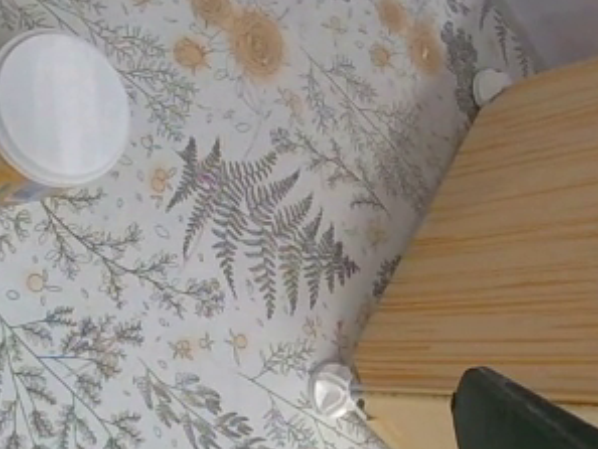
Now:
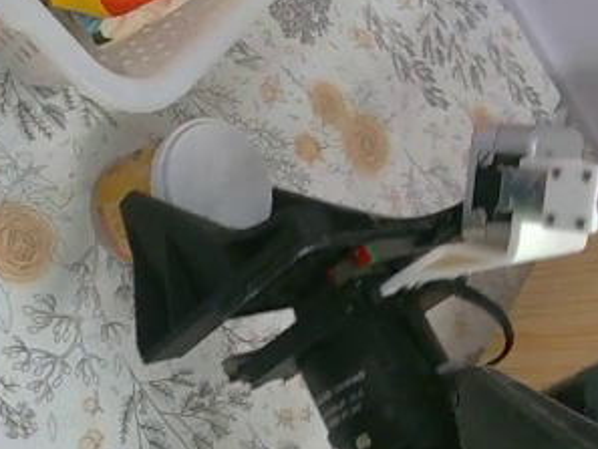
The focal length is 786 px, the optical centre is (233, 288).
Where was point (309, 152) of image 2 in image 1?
[191, 58]
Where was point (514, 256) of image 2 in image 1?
moved
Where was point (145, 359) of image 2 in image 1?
moved
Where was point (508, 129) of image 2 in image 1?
moved
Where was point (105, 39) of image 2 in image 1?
out of view
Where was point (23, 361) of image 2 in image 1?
out of view
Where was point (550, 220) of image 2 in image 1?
moved
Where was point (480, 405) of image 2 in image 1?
on the gripper
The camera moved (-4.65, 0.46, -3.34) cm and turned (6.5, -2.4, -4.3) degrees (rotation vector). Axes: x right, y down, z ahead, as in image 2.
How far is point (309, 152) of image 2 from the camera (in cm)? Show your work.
Match in image 1: (191, 58)
Lens distortion: small
Without the rotation = (191, 58) rotated by (-6.5, 2.4, 4.3) degrees = (238, 151)
Parallax in x = 238 - 309 = -71 px
Pixels from centre = 238 - 233 = 5 px
Depth = (focal length * move right - pixels from centre * move ahead) / parallax = (786 * (-4.65) - 5 * (-3.34)) / (-71) = (-3654.9 - (-16.7)) / (-71) = -3638.2 / (-71) = 51.2 cm
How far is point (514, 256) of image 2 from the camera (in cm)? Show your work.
Match in image 1: it moved, so can't triangulate
Depth ~ 25.5 cm
